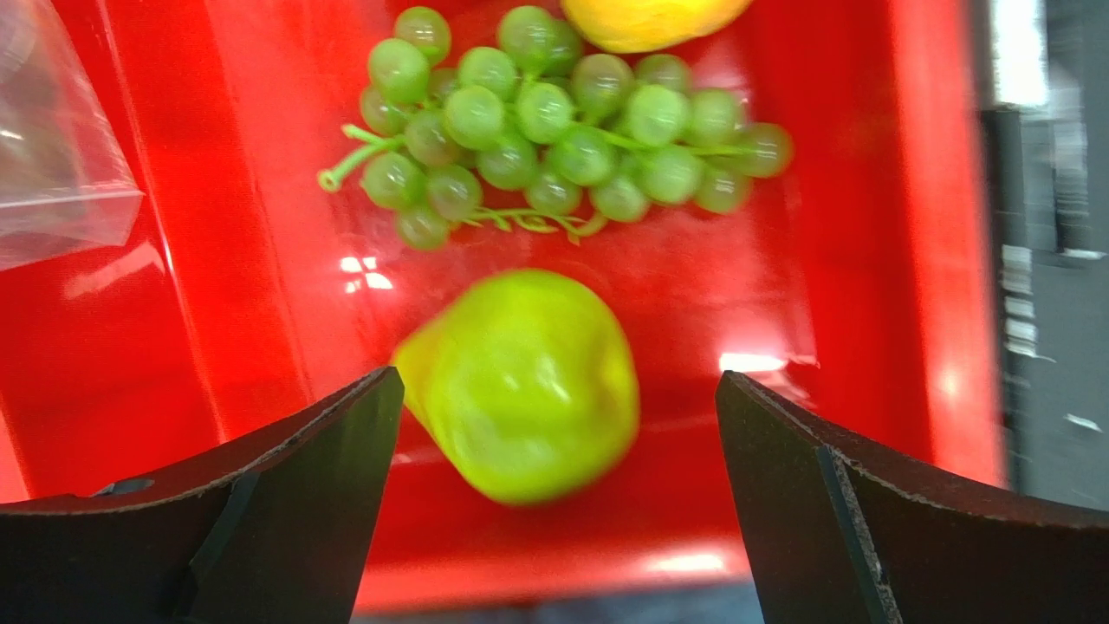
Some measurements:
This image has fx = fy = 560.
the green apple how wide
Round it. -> 3 inches
